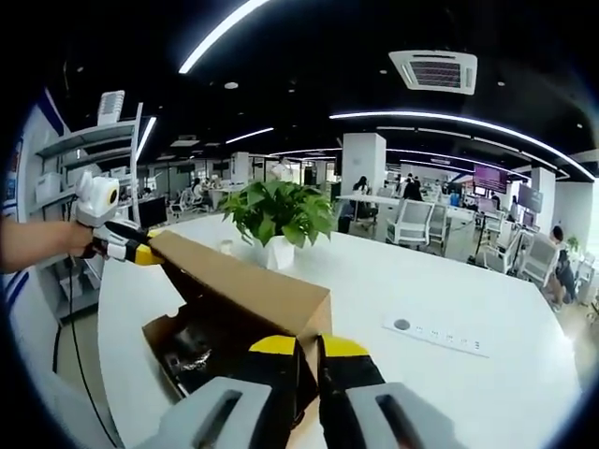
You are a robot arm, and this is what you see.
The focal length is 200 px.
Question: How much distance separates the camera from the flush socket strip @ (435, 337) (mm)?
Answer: 345 millimetres

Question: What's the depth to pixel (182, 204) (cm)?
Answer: 430.5 centimetres

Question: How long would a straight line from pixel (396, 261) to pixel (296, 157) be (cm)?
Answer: 547.9 centimetres

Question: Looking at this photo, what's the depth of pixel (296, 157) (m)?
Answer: 5.529 metres

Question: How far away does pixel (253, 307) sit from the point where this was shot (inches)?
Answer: 4.5 inches

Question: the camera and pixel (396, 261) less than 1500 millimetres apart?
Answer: Yes

